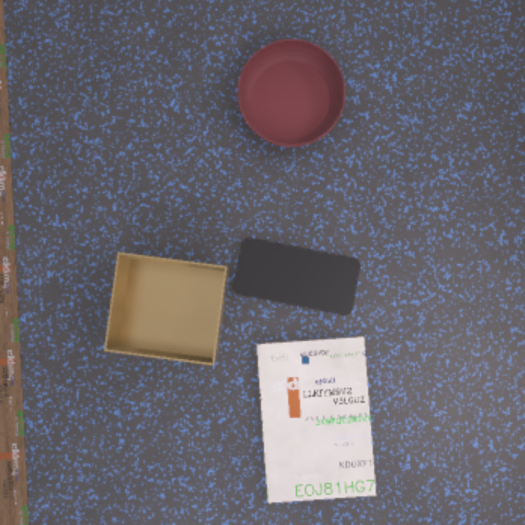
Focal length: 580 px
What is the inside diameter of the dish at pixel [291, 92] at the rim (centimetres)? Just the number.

13.0

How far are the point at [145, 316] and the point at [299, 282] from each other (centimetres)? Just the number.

19.9

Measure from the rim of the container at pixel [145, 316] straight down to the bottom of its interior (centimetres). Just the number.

6.3

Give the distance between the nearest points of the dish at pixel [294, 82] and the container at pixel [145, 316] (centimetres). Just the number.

16.4

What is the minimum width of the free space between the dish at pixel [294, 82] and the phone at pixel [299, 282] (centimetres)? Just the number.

11.8

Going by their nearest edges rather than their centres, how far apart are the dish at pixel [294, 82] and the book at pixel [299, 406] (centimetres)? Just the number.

24.2

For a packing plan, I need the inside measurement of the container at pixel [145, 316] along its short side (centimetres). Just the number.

11.1

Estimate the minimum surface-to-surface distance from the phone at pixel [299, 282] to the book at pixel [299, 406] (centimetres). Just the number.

2.9

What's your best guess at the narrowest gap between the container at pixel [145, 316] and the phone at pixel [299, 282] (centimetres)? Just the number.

0.8

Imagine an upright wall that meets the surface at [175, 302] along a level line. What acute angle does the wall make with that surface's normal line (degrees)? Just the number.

0

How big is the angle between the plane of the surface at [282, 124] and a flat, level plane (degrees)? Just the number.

0

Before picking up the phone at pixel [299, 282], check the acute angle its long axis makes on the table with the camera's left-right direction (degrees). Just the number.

11

